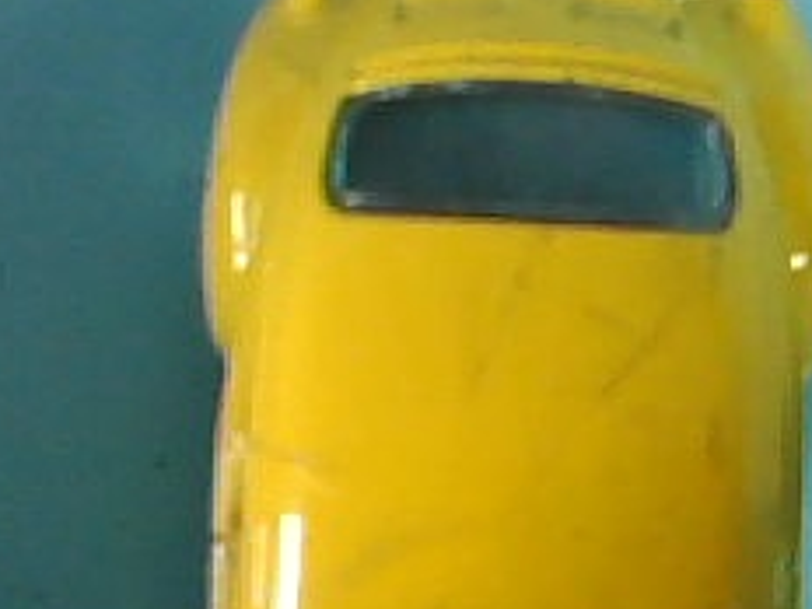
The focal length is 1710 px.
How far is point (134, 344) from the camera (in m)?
0.15
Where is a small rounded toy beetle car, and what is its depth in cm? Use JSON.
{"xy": [530, 190], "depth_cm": 11.1}
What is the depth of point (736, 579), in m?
0.11
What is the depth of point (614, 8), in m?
0.12
